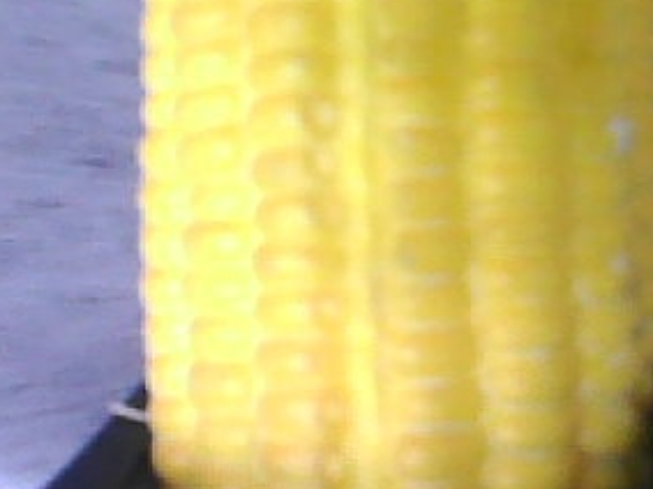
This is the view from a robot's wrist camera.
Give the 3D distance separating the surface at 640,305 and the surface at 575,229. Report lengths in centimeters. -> 1.0
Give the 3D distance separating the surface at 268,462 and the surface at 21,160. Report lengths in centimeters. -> 11.5
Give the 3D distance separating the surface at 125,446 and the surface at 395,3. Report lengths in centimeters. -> 4.2
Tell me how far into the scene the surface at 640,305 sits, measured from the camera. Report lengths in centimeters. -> 9.4
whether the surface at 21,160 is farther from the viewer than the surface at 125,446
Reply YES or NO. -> YES
